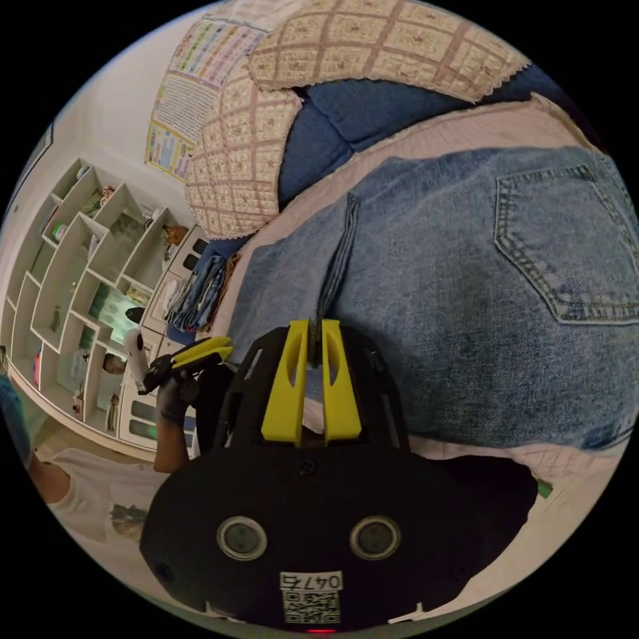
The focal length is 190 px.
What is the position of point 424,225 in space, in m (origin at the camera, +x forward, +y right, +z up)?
(0.239, 0.164, 0.153)

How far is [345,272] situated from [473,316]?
0.233 metres

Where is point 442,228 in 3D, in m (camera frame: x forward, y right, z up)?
(0.214, 0.179, 0.138)

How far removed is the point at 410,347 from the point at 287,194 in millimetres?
1028

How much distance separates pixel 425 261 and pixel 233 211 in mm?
1271

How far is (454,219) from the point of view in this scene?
0.657 feet

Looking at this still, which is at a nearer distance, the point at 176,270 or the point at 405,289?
the point at 405,289

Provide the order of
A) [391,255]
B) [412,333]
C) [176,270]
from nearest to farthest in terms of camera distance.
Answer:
1. [412,333]
2. [391,255]
3. [176,270]

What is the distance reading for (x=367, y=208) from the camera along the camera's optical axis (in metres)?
0.359

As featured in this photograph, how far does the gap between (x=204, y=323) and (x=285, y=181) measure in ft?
3.202

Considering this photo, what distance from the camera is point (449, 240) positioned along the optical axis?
20.2cm

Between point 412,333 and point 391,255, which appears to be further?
point 391,255

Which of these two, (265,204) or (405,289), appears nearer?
(405,289)

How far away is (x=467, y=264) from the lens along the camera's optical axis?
0.579ft

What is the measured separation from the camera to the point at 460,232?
0.190 meters

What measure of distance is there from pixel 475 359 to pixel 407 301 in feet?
0.374

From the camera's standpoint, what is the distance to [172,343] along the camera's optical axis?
5.872 ft

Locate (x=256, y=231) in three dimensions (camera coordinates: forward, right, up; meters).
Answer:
(1.203, -0.437, 0.659)

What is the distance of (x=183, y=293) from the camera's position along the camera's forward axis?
141.8cm

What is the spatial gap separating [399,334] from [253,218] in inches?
46.67

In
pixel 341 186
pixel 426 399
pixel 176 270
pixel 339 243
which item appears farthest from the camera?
pixel 176 270

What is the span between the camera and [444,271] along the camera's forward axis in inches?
7.81

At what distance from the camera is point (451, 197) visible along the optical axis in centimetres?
20.8
